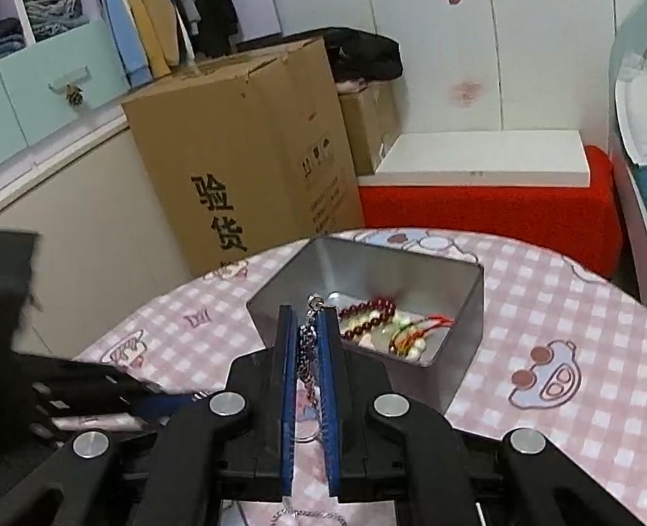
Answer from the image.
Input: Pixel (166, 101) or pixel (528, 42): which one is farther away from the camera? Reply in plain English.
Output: Between pixel (166, 101) and pixel (528, 42), the object deeper in the scene is pixel (528, 42).
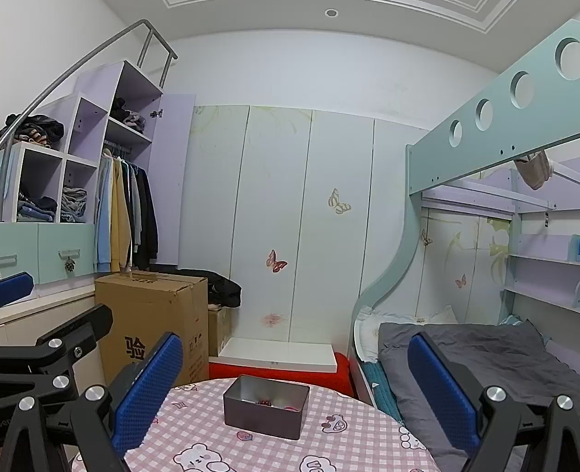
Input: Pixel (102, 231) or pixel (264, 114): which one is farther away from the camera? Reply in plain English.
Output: Between pixel (102, 231) and pixel (264, 114), the object deeper in the scene is pixel (264, 114).
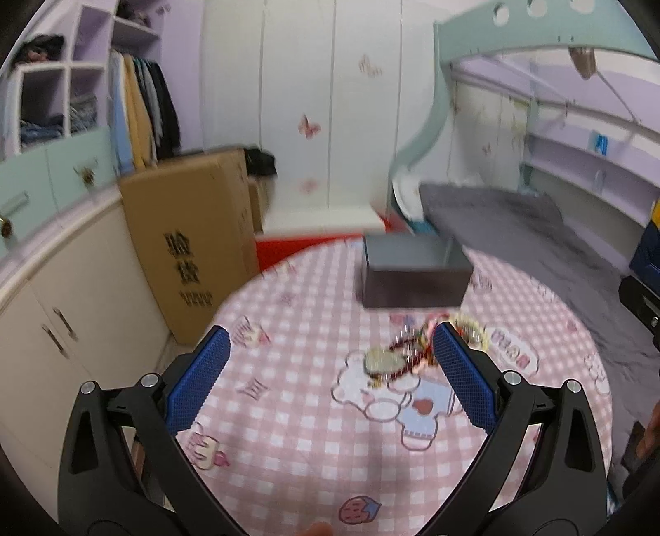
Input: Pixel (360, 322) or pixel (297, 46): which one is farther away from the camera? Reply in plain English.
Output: Between pixel (360, 322) and pixel (297, 46), the object deeper in the scene is pixel (297, 46).
